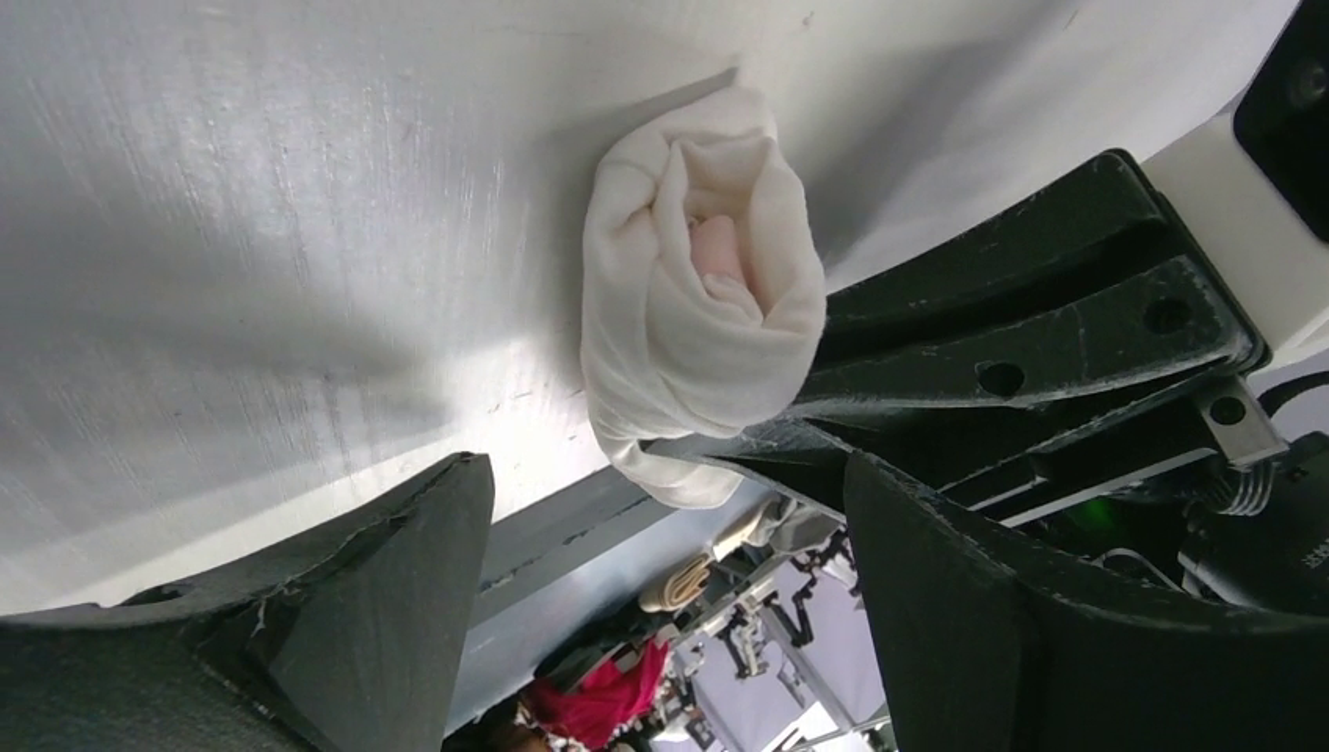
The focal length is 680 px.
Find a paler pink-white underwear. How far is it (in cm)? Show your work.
Pixel: (696, 296)
Endpoints: (583, 294), (826, 300)
Span in pixels = sqrt((826 - 583)**2 + (300 - 294)**2) = 243 px
Real span ~ 4.6 cm
Distance = focal length * real span / span in pixels = 680 * 4.6 / 243 = 12.9 cm
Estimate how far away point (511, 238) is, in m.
0.122
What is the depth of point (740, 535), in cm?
72.7
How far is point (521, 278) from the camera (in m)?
0.133
